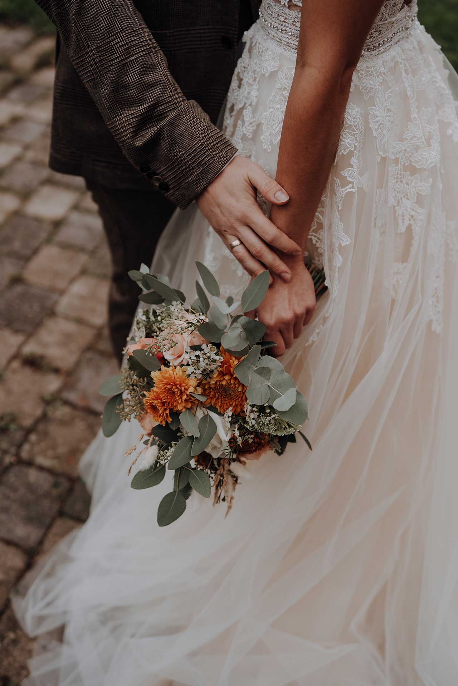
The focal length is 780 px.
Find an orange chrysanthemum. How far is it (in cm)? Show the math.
Pixel: (226, 386)
Opposite edges: (223, 348), (226, 410)
Span in the image = √((226 − 223)² + (410 − 348)²) = 62 px
Actual span ≈ 8.0 cm
Distance from the camera = focal length × actual span ÷ span in the image = 780 × 8.0 ÷ 62 = 100.6 cm
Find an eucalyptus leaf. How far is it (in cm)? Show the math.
Pixel: (255, 291)
Opposite edges: (244, 311), (268, 271)
Span in the image = √((268 − 244)² + (311 − 271)²) = 47 px
Actual span ≈ 6.0 cm
Distance from the camera = focal length × actual span ÷ span in the image = 780 × 6.0 ÷ 47 = 99.6 cm
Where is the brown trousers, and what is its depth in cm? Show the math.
Pixel: (128, 246)
Opposite edges: (118, 357), (132, 190)
Span in the image = √((132 − 118)² + (357 − 190)²) = 168 px
Actual span ≈ 29.9 cm
Distance from the camera = focal length × actual span ÷ span in the image = 780 × 29.9 ÷ 168 = 138.8 cm
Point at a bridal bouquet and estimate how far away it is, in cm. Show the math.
Pixel: (201, 389)
Opposite edges: (197, 262), (205, 497)
Span in the image = √((205 − 197)² + (497 − 262)²) = 235 px
Actual span ≈ 30.2 cm
Distance from the camera = focal length × actual span ÷ span in the image = 780 × 30.2 ÷ 235 = 100.2 cm
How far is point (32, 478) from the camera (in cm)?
157.7
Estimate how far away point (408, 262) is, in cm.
108.8
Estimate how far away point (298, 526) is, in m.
1.181
